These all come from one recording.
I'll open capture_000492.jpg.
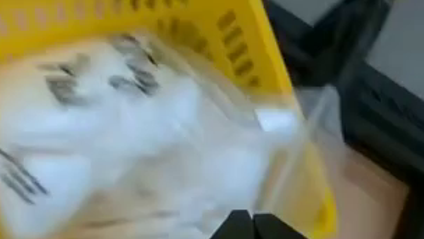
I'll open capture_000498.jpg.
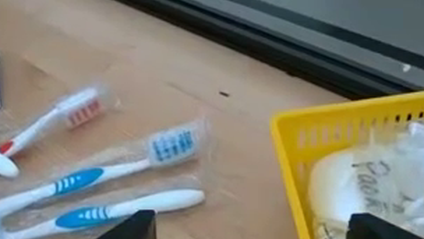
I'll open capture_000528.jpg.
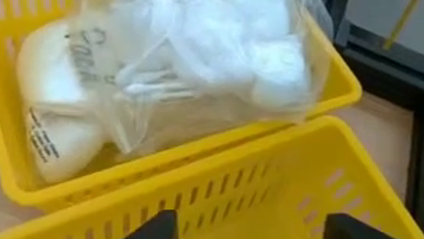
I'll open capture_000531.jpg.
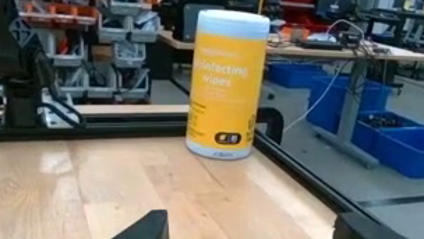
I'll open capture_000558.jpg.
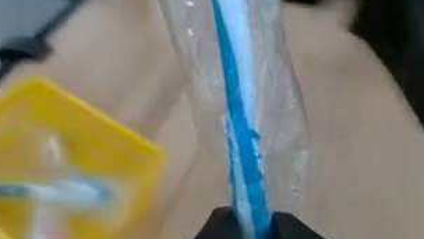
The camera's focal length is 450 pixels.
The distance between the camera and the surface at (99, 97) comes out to 17.5 inches.
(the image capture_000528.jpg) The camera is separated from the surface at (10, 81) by 8.0 inches.
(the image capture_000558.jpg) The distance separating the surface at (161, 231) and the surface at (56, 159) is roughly 4.5 inches.
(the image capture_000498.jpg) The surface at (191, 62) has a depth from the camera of 15.2 inches.
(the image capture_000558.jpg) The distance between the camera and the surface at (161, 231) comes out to 13.2 inches.
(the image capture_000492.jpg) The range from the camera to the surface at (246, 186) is 5.9 inches.
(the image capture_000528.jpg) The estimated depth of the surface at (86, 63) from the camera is 7.6 inches.
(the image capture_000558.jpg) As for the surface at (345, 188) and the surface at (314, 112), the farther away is the surface at (314, 112).
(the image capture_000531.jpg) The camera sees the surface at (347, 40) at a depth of 115.9 inches.
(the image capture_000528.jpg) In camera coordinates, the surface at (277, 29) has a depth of 7.3 inches.
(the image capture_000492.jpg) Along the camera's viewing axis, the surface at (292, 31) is 8.9 inches out.
